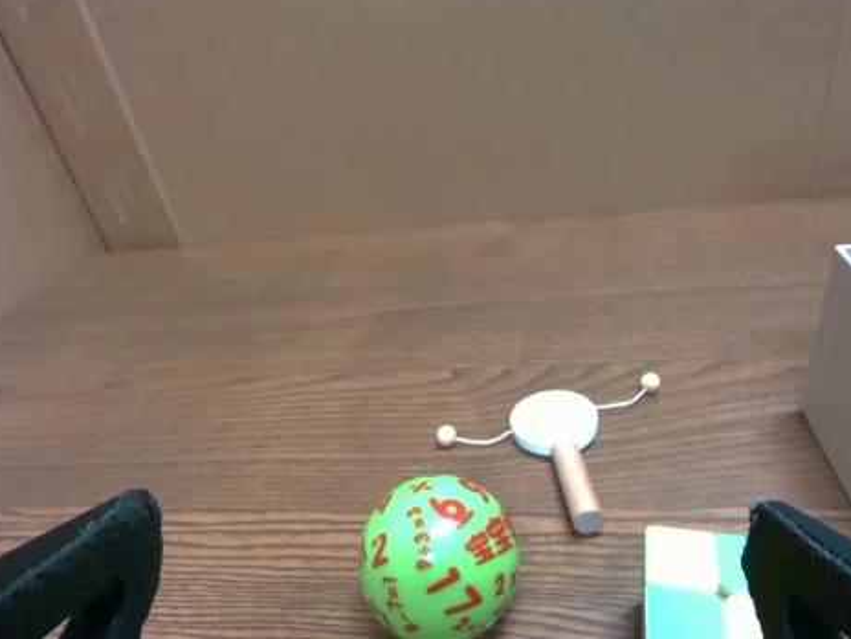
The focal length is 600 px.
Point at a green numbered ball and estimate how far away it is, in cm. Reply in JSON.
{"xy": [439, 549], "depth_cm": 21.7}
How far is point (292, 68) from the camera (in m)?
0.55
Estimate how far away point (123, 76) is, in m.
0.57
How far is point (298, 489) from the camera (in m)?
0.34
